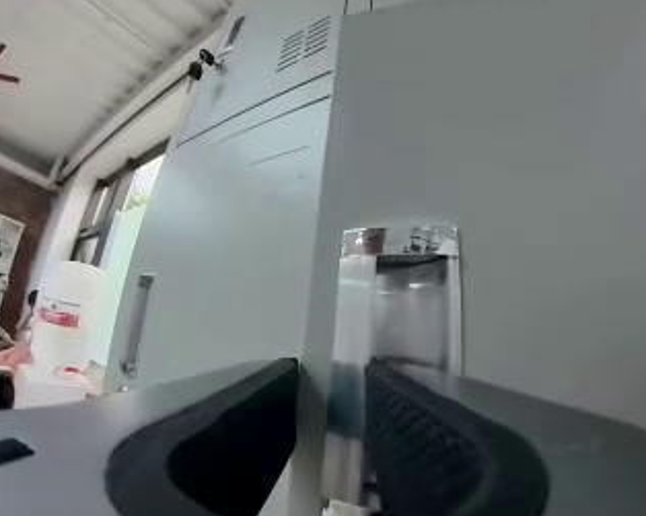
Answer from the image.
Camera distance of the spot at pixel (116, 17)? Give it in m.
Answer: The camera is 1.445 meters from the spot at pixel (116, 17).
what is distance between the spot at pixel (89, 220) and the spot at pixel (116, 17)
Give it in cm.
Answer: Around 231.2 centimeters.
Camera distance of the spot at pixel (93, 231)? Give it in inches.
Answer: It's about 109.5 inches away.
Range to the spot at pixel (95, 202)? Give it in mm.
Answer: That's 3058 millimeters.
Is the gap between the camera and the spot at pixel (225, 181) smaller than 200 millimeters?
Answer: no
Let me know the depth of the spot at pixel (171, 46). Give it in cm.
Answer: 172.1 centimeters or so.
